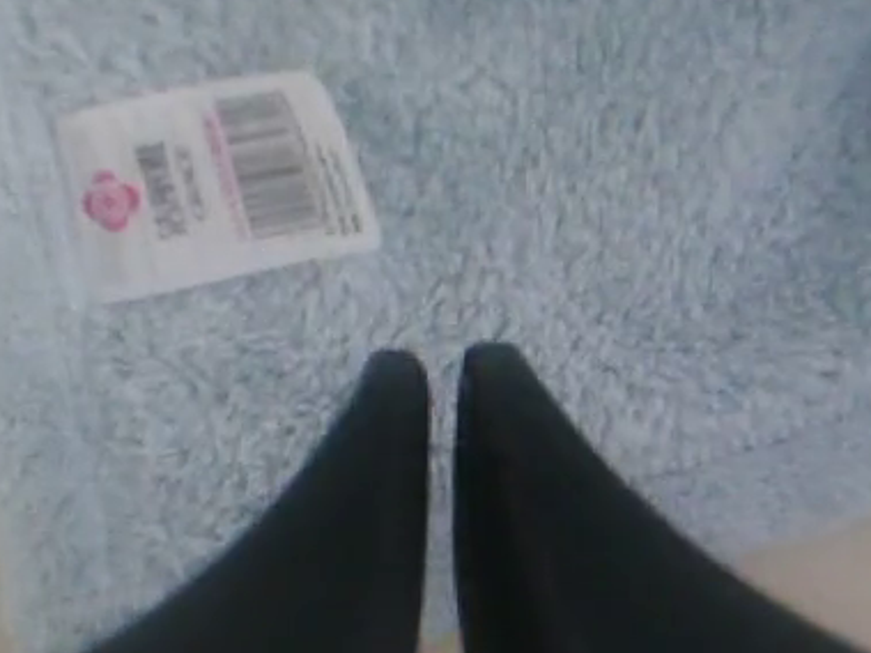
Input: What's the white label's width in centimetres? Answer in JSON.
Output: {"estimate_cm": 3.1}
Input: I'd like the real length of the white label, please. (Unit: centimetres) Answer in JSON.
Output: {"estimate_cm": 4.5}
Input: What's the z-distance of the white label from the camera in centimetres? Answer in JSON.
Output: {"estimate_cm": 18.0}
